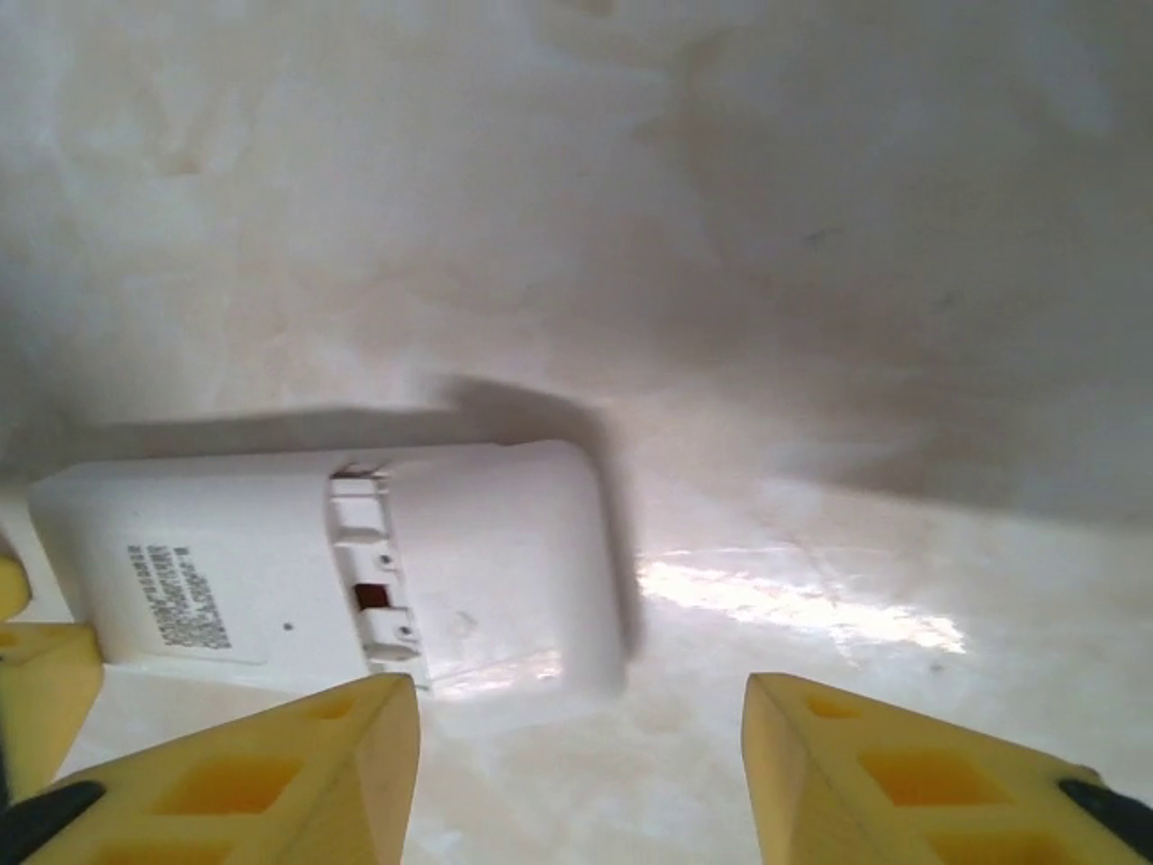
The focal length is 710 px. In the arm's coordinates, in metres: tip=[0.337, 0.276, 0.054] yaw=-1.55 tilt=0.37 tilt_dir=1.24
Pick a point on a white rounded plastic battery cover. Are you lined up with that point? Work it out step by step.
White rounded plastic battery cover: at (501, 539)
Spot straight below the gripper: (660, 558)
Offset right in the image ≈ -0.026 m
Offset up in the image ≈ 0.007 m
Image right, in the arm's axes = (cos(yaw), sin(yaw)) = (cos(-1.55), sin(-1.55)) = (0.021, -1.000)
Image up, in the arm's axes = (-sin(yaw), cos(yaw)) = (1.000, 0.021)
Move = offset right · image right + offset up · image up = -0.026 · (0.021, -1.000) + 0.007 · (1.000, 0.021) = (0.006, 0.026) m
New position = tip + move = (0.337, 0.276) + (0.006, 0.026) = (0.343, 0.302) m
Length of the move = √(0.006² + 0.026²) = 0.027 m
Lined up (within 0.02 m)? 0.027 ≥ 0.02, so no
